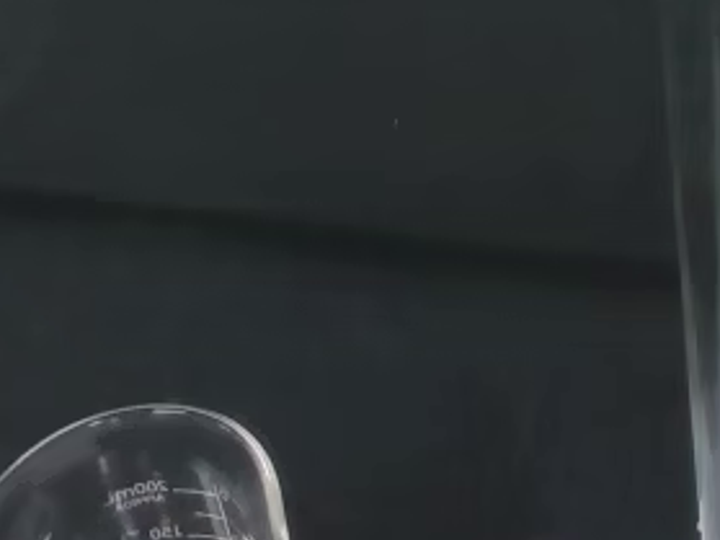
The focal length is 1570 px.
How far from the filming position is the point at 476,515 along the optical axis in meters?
0.453

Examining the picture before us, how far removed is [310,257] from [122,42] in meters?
0.164

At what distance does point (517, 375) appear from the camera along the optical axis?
49.0cm

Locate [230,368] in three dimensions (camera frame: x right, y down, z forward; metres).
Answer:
(-0.041, 0.031, 0.508)

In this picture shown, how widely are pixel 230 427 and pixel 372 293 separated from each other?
172 mm

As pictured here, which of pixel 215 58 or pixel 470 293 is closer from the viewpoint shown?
pixel 470 293

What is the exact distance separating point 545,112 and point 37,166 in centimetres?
19.2

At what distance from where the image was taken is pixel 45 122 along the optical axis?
61.9 cm

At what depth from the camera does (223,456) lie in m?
0.367

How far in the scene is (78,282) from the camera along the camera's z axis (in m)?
0.549

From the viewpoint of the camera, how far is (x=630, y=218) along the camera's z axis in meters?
0.536

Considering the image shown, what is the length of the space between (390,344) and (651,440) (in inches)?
3.56

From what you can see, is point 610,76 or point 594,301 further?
point 610,76

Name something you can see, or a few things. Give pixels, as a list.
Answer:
- glass rod [708,213]

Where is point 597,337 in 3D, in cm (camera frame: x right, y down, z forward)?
(7.5, 2.1, 49.7)

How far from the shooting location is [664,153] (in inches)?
21.98

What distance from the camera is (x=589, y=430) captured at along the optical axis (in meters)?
0.470

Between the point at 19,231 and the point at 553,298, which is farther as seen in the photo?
the point at 19,231
